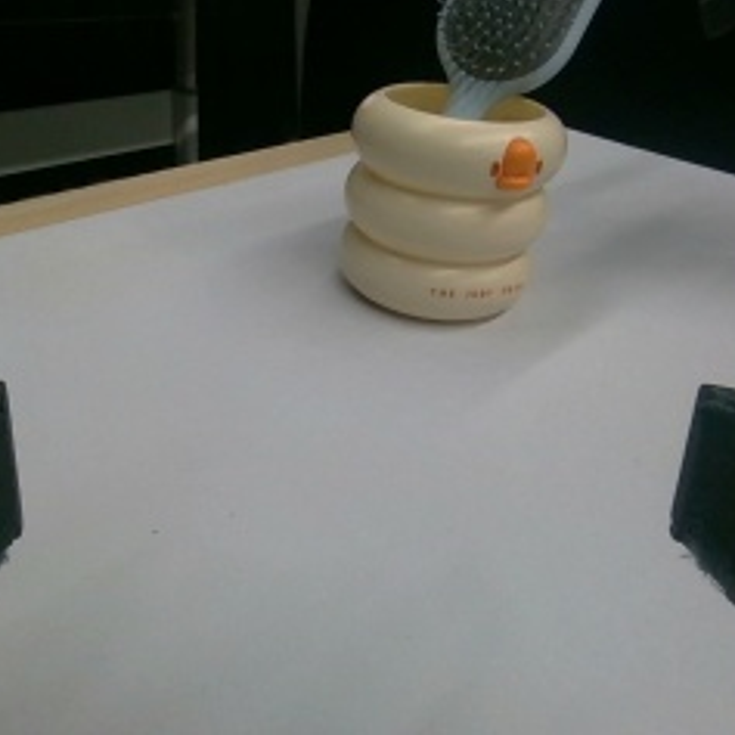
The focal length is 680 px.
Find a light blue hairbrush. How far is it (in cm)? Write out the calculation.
Pixel: (510, 29)
Opposite edges: (438, 55), (572, 55)
Size in pixels = 572 - 438 = 134 px
Physical size: about 6.1 cm
Distance = focal length * physical size / size in pixels = 680 * 6.1 / 134 = 31.0 cm
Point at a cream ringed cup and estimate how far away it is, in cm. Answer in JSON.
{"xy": [445, 203], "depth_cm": 30.6}
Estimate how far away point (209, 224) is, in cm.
43.0
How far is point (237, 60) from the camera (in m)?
2.026
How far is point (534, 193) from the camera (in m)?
0.319
